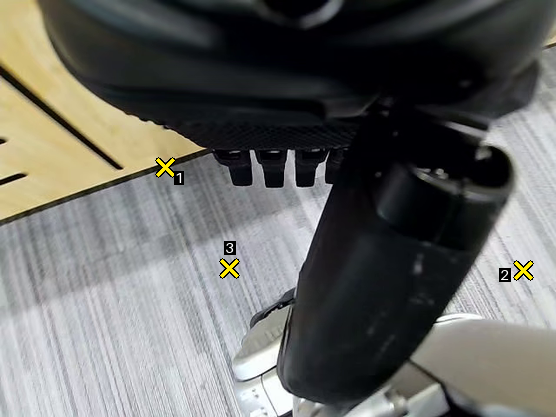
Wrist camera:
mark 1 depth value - 66.4 cm
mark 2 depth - 65.9 cm
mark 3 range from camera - 62.1 cm
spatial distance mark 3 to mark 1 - 30.5 cm
